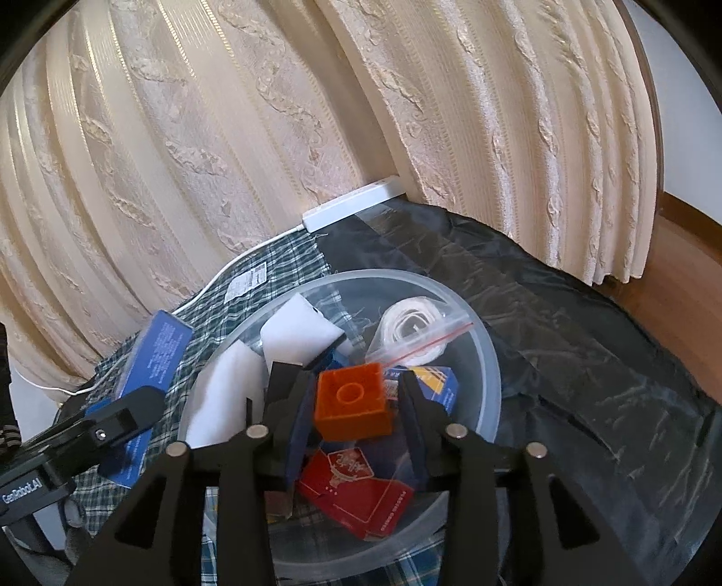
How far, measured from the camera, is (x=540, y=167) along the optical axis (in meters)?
0.445

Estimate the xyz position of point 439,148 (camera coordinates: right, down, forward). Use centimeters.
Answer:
(14.8, -28.5, 41.9)

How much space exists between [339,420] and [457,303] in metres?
0.103

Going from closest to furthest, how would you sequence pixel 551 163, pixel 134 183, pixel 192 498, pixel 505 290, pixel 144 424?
pixel 192 498
pixel 144 424
pixel 505 290
pixel 134 183
pixel 551 163

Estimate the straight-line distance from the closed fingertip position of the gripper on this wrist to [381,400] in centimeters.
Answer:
2.0

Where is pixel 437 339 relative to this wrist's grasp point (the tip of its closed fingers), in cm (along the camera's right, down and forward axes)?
(4.1, -2.0, 0.9)

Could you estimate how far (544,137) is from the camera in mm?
394

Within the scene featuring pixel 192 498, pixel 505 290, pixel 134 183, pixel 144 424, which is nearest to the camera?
pixel 192 498

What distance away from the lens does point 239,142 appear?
14.29 inches

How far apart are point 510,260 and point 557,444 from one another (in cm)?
16.7

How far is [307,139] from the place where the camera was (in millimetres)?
403

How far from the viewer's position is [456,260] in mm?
252

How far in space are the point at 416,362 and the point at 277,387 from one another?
7.8 centimetres

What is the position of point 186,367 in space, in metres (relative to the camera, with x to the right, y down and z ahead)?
(-0.215, 0.075, 0.299)

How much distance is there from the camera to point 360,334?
22.8 cm

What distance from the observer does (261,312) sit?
0.248m

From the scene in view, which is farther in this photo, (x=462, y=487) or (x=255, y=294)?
(x=255, y=294)

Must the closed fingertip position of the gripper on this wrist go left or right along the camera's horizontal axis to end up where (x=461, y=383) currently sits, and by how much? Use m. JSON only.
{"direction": "right", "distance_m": 0.053}

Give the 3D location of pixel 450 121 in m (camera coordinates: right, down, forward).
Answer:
(0.160, -0.315, 0.371)

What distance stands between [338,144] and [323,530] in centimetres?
51.4

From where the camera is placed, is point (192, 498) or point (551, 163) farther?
point (551, 163)

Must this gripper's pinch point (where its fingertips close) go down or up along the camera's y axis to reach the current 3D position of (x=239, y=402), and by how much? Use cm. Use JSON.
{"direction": "down", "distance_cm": 2.1}

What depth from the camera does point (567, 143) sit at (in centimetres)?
41.6

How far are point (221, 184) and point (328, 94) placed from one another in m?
0.237

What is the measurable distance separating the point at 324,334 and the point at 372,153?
1.281 feet

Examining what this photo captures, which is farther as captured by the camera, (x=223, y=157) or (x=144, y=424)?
(x=223, y=157)

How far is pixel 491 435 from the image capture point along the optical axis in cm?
10.1
